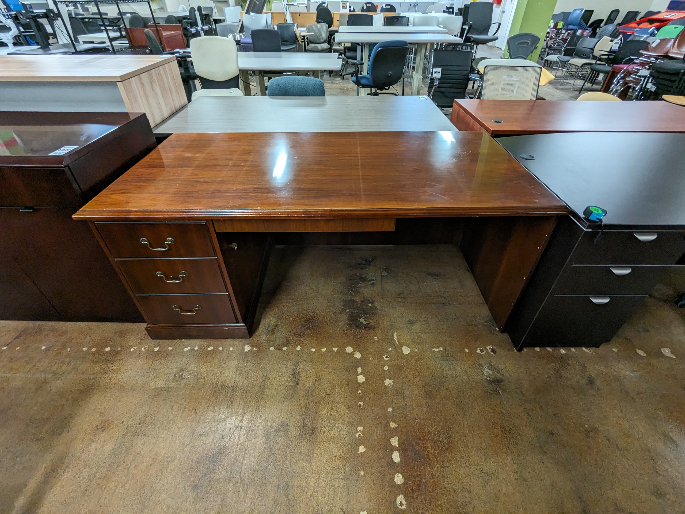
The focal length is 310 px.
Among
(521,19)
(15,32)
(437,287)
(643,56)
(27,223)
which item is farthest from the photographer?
(521,19)

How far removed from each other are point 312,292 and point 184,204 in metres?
0.90

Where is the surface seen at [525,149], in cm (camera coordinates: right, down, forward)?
(85, -50, 145)

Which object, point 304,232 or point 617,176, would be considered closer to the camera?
point 617,176

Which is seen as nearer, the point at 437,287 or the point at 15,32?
the point at 437,287

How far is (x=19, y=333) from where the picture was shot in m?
1.53

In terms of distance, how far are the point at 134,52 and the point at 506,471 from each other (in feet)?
15.7

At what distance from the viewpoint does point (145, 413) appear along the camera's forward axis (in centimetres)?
123

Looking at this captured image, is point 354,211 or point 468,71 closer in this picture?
point 354,211

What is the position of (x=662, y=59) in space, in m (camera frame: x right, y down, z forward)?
(3.55, -2.19, 3.46)

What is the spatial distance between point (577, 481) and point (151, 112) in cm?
252

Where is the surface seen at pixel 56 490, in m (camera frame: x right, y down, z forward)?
(-0.94, 0.77, 1.03)

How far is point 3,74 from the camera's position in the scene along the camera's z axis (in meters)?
1.44

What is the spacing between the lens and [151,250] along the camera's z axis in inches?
46.0

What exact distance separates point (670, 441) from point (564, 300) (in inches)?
23.6

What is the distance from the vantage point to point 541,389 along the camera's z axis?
130 centimetres

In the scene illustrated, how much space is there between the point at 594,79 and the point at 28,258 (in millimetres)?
8007

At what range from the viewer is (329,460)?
3.60 ft

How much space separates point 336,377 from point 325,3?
33.3ft

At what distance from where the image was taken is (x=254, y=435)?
1.16 meters

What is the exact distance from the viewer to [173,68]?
198 cm

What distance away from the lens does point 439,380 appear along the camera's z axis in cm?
134

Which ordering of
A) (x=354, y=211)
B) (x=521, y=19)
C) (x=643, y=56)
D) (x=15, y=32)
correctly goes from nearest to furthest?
1. (x=354, y=211)
2. (x=15, y=32)
3. (x=643, y=56)
4. (x=521, y=19)
